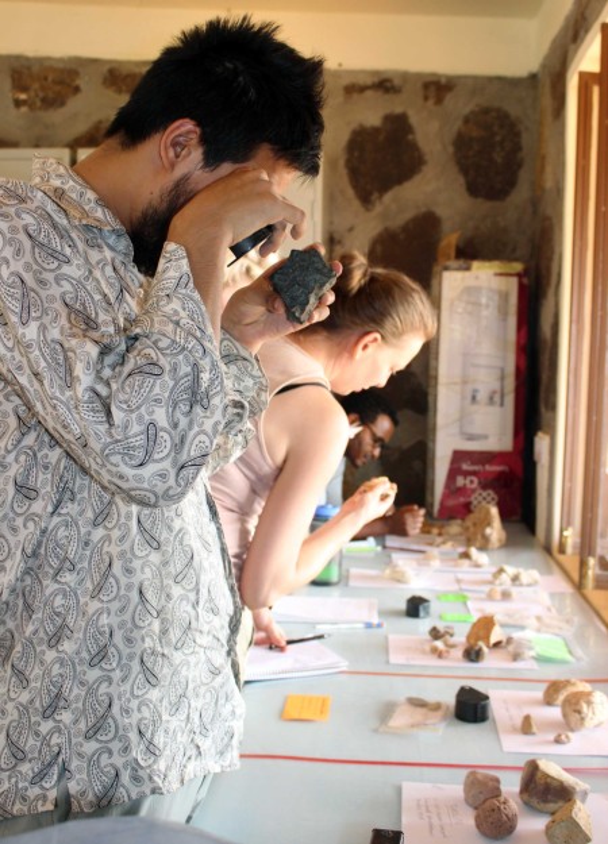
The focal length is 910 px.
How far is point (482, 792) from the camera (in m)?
1.170
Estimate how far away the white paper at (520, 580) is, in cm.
229.7
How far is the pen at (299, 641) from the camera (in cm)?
181.3
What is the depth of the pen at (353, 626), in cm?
191.0
